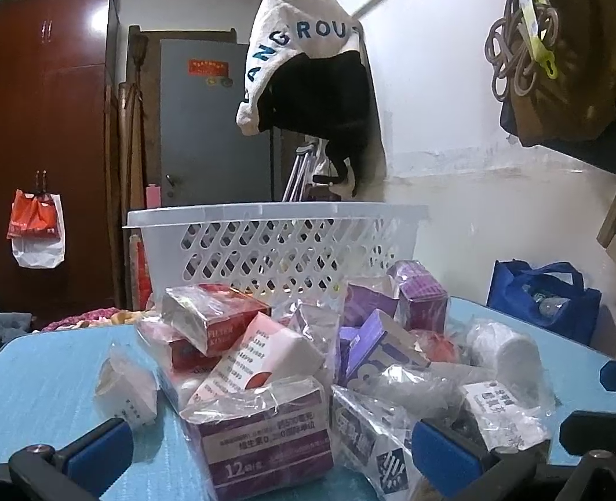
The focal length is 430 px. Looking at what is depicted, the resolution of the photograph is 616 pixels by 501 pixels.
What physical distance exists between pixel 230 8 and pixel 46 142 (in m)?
1.681

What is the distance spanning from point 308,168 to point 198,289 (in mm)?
1864

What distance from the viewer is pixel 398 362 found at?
24.6cm

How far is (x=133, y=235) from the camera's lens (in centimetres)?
255.0

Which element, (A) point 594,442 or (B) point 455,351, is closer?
(A) point 594,442

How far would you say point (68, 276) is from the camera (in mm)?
2250

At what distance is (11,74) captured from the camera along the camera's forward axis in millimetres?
1997

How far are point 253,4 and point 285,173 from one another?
141.6cm

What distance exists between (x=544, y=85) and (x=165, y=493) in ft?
2.229

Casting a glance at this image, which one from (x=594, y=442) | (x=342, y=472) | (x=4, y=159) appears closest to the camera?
(x=594, y=442)

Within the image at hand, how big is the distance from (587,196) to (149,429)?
0.848 metres

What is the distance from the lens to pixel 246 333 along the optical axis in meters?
0.239

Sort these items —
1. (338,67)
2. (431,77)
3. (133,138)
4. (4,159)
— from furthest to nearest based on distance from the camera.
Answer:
(133,138), (4,159), (338,67), (431,77)

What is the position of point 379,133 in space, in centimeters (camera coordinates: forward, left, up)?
(153.9, -26.3, 43.5)

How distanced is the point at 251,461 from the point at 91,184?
2.470m

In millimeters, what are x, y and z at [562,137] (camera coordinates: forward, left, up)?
(585, -401, 194)

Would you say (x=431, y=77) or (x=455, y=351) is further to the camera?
(x=431, y=77)

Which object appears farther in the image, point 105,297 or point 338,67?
point 105,297

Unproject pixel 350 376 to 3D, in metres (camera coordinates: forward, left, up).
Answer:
(0.241, -0.025, -0.072)

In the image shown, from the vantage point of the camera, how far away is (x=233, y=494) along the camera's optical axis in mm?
162

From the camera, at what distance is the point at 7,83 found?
1995 mm

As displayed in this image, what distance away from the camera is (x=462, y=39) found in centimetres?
105.3

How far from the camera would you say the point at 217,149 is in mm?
2803
